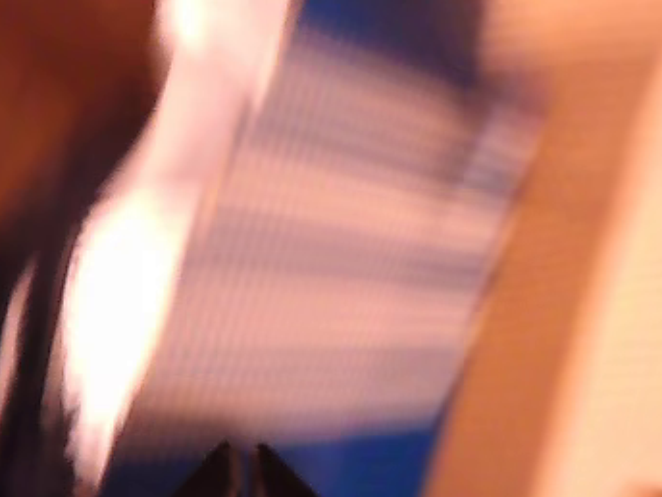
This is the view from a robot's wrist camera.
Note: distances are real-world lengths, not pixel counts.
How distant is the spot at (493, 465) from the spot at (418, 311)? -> Roughly 0.046 metres
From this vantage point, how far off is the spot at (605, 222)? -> Roughly 0.264 metres
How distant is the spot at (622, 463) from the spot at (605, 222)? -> Roughly 0.071 metres
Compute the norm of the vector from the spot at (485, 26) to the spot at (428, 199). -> Roughly 0.108 metres
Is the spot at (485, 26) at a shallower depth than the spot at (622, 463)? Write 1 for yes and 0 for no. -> 0
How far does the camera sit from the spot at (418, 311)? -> Roughly 0.244 metres
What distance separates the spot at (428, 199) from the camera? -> Roughly 0.246 metres
